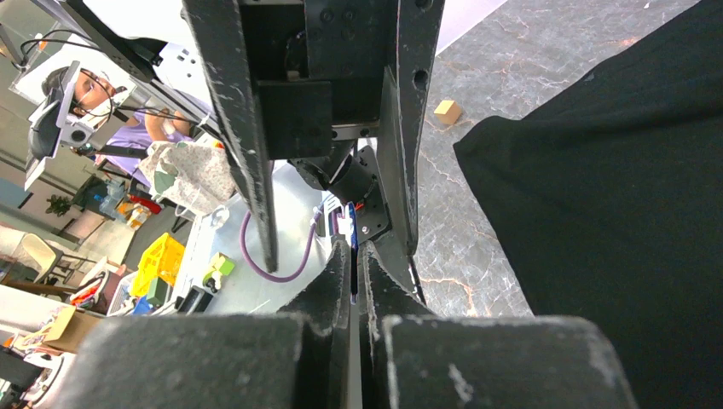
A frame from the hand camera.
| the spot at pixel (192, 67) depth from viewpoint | 17.5 inches |
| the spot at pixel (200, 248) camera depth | 34.2 inches |
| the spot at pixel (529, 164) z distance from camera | 16.0 inches |
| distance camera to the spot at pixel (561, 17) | 20.3 inches |
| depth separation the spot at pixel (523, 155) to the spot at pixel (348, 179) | 4.6 inches |
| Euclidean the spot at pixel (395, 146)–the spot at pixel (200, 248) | 31.8 inches |
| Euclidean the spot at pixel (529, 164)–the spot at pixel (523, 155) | 0.6 inches |
